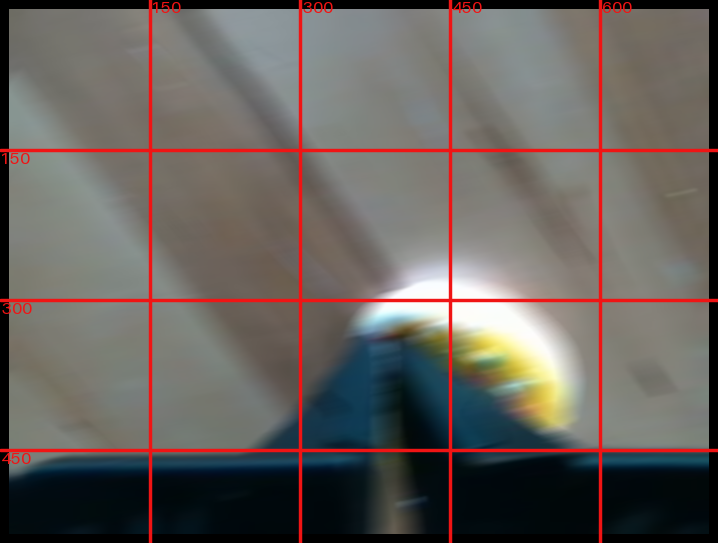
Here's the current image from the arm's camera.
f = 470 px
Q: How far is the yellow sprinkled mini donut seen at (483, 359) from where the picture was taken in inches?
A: 3.8 inches
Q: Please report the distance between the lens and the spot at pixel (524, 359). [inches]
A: 3.8 inches
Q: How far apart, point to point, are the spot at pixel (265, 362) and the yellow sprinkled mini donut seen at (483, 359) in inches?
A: 2.1 inches
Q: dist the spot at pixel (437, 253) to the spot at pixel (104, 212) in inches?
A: 3.0 inches
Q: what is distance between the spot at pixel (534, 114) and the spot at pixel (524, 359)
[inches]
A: 1.9 inches
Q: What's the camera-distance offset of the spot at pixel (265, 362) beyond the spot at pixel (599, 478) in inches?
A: 3.2 inches
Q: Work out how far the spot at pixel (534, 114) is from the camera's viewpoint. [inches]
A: 3.8 inches
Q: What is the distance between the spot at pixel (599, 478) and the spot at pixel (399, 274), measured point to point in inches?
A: 2.9 inches
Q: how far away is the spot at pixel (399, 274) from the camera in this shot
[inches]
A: 4.2 inches
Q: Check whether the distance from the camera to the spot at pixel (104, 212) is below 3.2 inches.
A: no
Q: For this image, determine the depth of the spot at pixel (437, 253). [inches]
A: 4.2 inches
